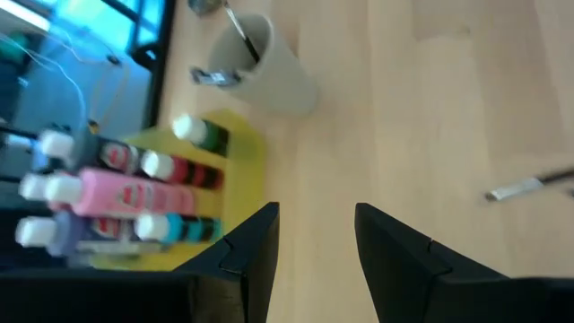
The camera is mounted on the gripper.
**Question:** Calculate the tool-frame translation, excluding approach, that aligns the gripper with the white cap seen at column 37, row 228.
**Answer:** Left by 26.9 cm, down by 10.6 cm.

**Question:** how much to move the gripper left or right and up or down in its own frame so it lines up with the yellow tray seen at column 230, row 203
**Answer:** Left by 7.1 cm, down by 8.2 cm.

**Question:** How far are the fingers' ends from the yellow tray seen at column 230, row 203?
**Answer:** 19.8 cm.

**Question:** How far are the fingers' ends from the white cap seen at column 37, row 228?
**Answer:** 32.8 cm.

